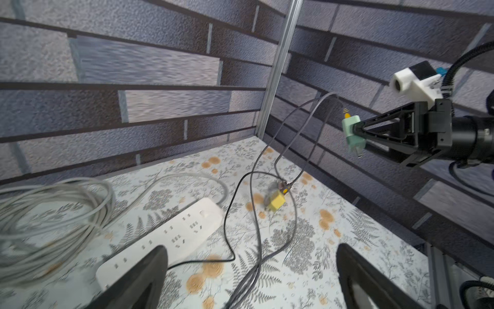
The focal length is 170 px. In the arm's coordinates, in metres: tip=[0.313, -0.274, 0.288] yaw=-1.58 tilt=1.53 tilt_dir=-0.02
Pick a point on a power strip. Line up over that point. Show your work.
Power strip: pixel (170, 238)
Going straight down, the gripper lands: below the picture
Error right in the picture ≈ -0.103 m
Error up in the picture ≈ 0.158 m
Picture right, in the arm's axes = (cos(yaw), sin(yaw)) = (cos(-1.58), sin(-1.58)) = (-0.009, -1.000)
Picture up, in the arm's axes = (-sin(yaw), cos(yaw)) = (1.000, -0.009)
Move = error right × picture right + error up × picture up = -0.103 × (-0.009, -1.000) + 0.158 × (1.000, -0.009) = (0.159, 0.102) m
New position = tip + move = (0.313, -0.274) + (0.159, 0.102) = (0.472, -0.172) m
Length of the move = √(0.159² + 0.102²) = 0.189 m
Lined up before the move (within 0.02 m)? 0.189 ≥ 0.02, so no
